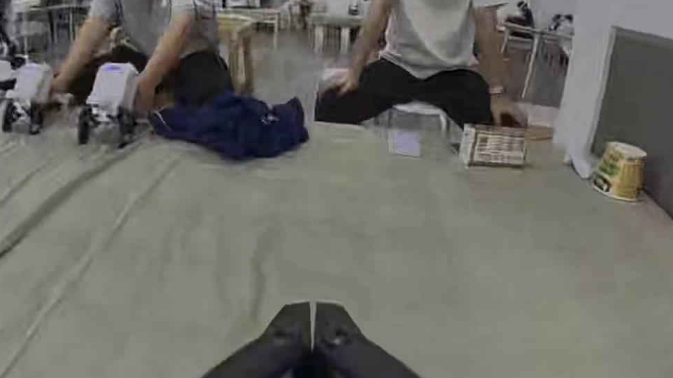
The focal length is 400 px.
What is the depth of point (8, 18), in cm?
312.7
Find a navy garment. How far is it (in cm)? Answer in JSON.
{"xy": [237, 126], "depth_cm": 82.3}
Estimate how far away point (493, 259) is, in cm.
52.8
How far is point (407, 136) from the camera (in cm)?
100.9
